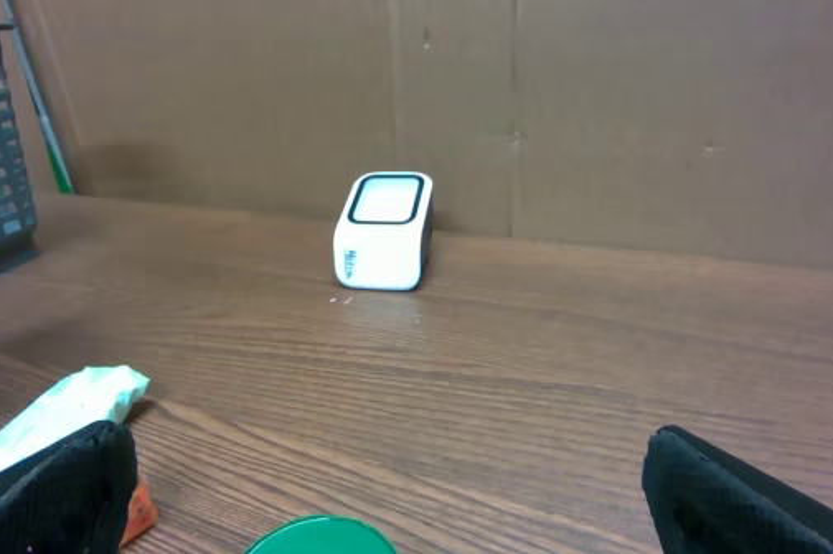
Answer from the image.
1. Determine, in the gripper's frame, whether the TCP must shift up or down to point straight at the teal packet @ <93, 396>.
down
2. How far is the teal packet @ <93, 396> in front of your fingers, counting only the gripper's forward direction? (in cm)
22.4 centimetres
